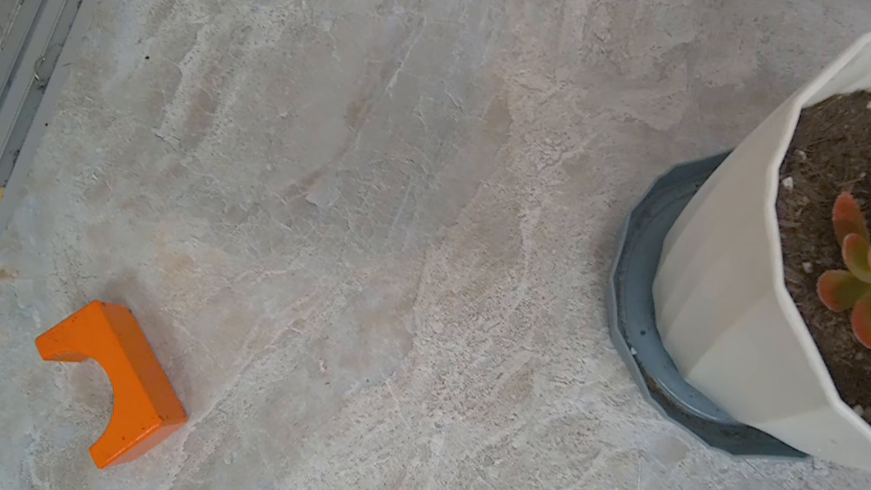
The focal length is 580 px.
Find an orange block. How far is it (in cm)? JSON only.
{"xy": [103, 336], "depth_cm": 25.1}
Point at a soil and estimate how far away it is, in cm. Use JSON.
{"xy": [862, 144], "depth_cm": 21.7}
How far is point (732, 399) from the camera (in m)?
0.224
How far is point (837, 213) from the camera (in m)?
0.207
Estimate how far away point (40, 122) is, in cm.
30.0
